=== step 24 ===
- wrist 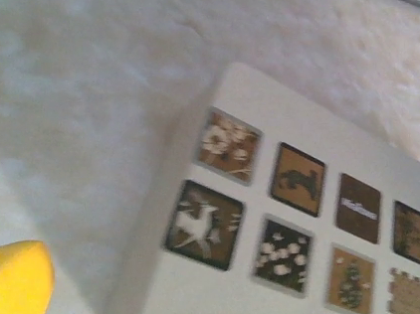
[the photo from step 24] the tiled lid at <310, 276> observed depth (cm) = 22.7
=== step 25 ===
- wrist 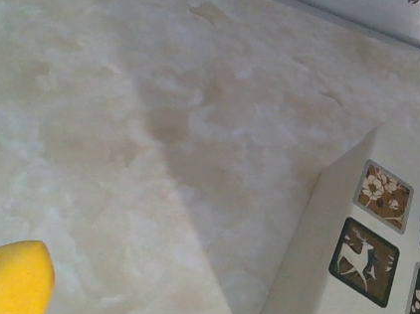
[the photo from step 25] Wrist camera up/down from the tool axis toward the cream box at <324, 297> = down
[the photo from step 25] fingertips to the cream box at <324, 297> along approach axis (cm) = 7.6
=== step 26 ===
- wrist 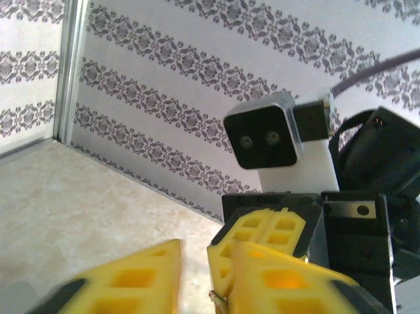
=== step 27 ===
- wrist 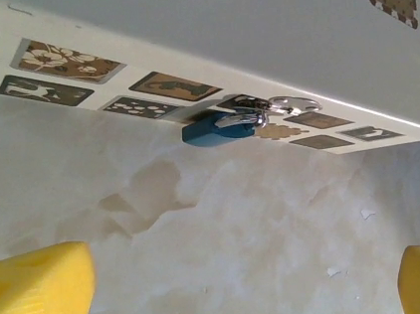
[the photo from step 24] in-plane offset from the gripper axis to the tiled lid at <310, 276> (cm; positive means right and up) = [3.7, -10.9]
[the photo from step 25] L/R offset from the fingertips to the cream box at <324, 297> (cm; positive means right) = 4.2
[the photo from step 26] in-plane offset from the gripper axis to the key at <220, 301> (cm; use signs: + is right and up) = [0.5, -2.6]
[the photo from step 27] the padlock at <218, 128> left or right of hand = left
